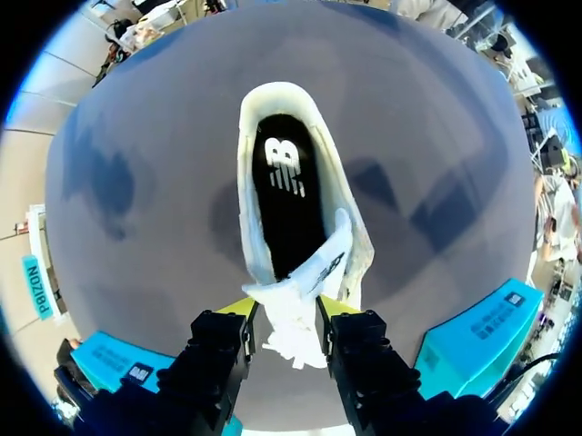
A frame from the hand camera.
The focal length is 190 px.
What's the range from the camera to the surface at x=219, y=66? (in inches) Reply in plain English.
Estimated at 7.7 inches.
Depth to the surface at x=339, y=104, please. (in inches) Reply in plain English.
It's roughly 7.9 inches from the lens.
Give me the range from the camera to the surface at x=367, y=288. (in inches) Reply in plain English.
8.8 inches from the camera.
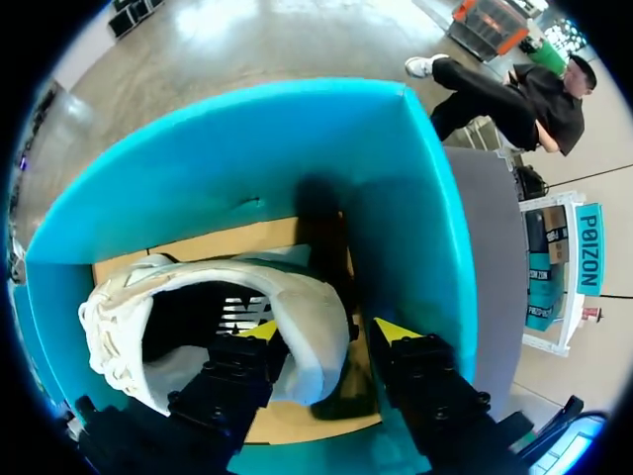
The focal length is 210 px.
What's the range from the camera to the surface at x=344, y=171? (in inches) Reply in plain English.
Estimated at 4.4 inches.
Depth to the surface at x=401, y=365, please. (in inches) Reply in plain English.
It's roughly 2.5 inches from the lens.
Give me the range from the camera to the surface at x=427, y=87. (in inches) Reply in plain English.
45.7 inches from the camera.
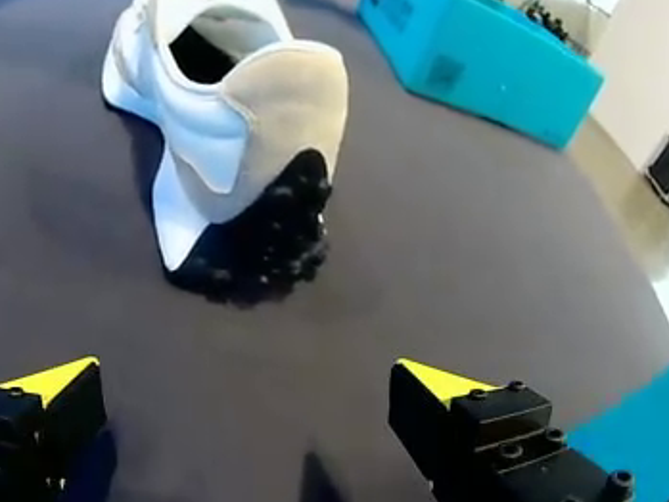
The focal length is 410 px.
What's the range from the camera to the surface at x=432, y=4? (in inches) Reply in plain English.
Estimated at 16.1 inches.
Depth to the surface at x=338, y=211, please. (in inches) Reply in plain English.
It's roughly 10.7 inches from the lens.
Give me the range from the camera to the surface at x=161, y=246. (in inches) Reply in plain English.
7.6 inches from the camera.
